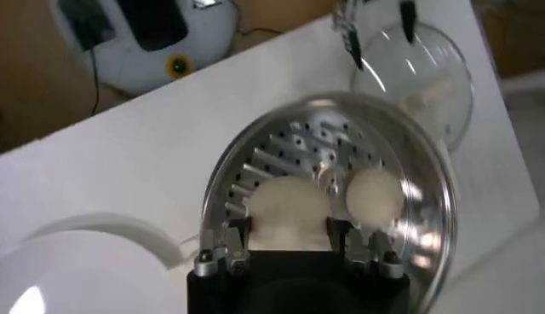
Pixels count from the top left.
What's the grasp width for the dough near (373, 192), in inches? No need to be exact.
3 inches wide.
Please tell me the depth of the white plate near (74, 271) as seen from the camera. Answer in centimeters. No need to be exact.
Looks like 42 centimeters.
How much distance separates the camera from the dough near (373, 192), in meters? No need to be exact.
Maybe 0.34 meters.
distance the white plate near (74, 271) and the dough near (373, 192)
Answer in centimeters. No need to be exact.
Around 45 centimeters.
